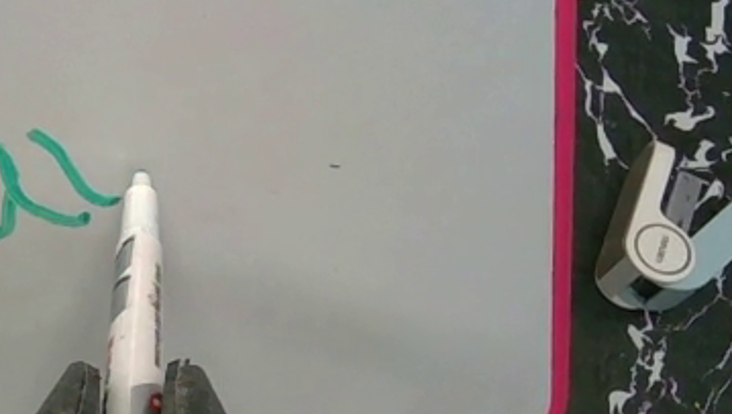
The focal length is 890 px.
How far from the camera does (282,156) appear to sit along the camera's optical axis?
220 millimetres

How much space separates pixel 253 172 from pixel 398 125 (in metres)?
0.039

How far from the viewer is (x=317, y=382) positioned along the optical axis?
0.821 feet

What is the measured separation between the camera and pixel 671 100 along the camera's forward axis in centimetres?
41.8

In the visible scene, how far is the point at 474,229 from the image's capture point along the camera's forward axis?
0.832 feet

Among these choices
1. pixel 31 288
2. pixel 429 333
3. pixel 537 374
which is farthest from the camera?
pixel 537 374

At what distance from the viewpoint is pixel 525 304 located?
272 mm

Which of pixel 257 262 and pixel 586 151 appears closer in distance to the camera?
pixel 257 262

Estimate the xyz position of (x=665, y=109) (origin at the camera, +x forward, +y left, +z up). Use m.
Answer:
(0.415, -0.124, 0.040)

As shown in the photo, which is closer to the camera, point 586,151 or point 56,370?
point 56,370

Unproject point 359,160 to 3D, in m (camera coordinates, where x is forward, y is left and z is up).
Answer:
(0.230, 0.003, 0.012)

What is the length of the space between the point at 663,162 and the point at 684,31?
0.098 meters

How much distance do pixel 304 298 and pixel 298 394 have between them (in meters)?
0.031

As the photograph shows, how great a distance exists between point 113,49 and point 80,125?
0.061 ft

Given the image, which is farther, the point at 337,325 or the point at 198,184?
the point at 337,325

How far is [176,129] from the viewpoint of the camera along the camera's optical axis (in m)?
0.206

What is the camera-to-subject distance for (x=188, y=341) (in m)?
0.228

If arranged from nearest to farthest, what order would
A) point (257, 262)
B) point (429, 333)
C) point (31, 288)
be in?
point (31, 288)
point (257, 262)
point (429, 333)

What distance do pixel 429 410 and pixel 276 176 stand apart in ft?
0.312

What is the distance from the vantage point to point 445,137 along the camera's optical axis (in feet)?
0.783

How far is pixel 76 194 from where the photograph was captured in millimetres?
201

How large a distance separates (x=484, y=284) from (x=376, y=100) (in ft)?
0.224

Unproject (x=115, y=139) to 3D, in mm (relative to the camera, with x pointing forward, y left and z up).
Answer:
(200, 58, 16)
